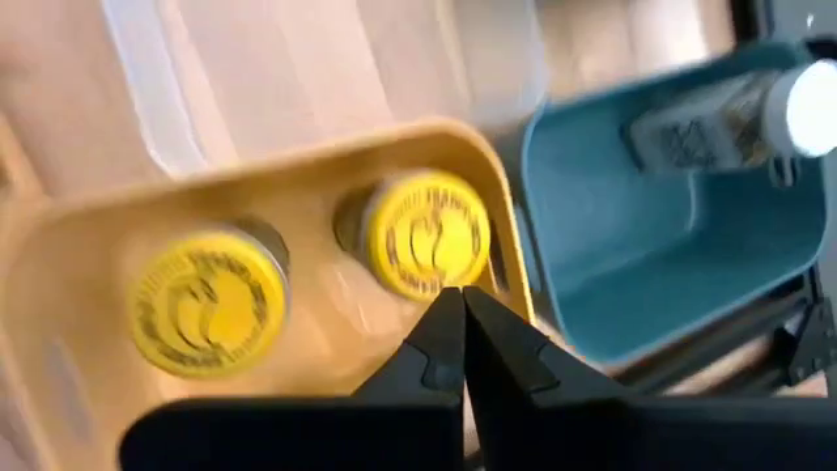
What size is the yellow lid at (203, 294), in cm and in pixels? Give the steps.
Physical size ≈ 4.7 cm
Endpoints: (180, 240), (235, 371)
Apparent size = √((235 - 180)² + (371 - 240)²) = 142 px
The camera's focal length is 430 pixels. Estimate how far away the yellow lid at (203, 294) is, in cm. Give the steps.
Depth = focal length · physical size / apparent size = 430 · 4.7 / 142 = 14.2 cm
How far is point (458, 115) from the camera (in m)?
0.276
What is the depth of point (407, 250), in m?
0.157
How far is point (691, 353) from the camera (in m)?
0.331
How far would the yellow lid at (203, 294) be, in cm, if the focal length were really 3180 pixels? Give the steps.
Depth = focal length · physical size / apparent size = 3180 · 4.7 / 142 = 105.3 cm
